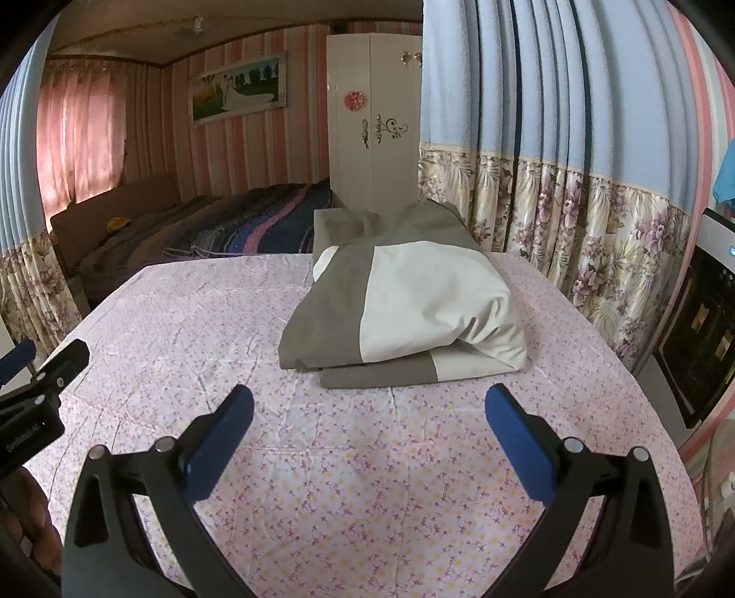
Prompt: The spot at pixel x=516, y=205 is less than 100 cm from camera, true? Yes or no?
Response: yes

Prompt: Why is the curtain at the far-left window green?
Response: The curtain at that window is actually pink, not green.

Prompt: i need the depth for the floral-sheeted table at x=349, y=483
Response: approx. 19.8 cm

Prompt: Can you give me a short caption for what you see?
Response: Two grippers face a folded grey and white cloth on a floral-covered surface, with a bedroom behind it.

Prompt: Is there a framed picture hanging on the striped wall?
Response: Yes, a framed picture hangs on the striped wall above the bed.

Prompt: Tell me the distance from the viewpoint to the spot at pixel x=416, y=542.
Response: approx. 14.9 cm

